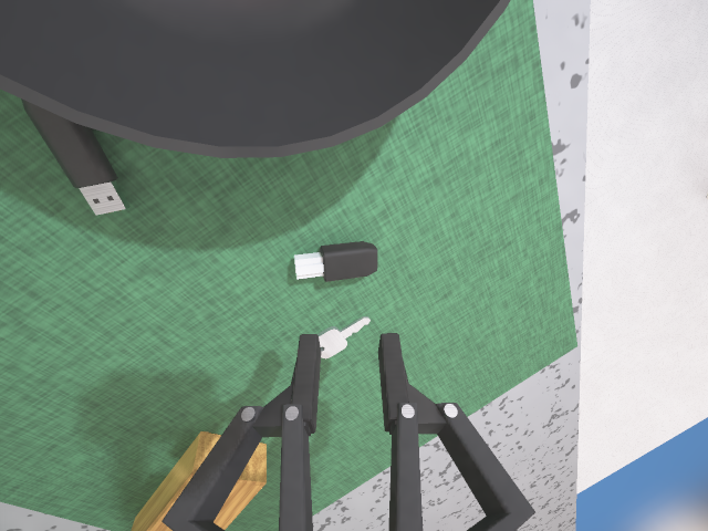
### What's the range from the camera to the plug @ <339, 261>? Give it in centimeters. Format: JSON
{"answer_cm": 15.1}

### What's the range from the camera to the point at <65, 324>? Give it in centimeters. Format: JSON
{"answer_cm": 14.1}

### What's the range from the camera to the key @ <337, 337>? Give it in centimeters. Format: JSON
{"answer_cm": 18.8}

### What's the range from the camera to the block @ <185, 472>? Give it in centimeters. Format: JSON
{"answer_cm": 17.8}

### What's the range from the camera to the point at <276, 159>? Give it in centimeters. Format: JSON
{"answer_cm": 13.4}

### What's the range from the camera to the point at <198, 113>? Give it in centimeters. Format: JSON
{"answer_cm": 8.7}

### How far does the plug @ <339, 261> sit from the block @ <185, 472>? Give it in centimeters. Format: JSON
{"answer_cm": 17.0}

### What's the camera's distance to the point at <352, 304>? Give it in centimeters. Format: JSON
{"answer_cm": 18.3}

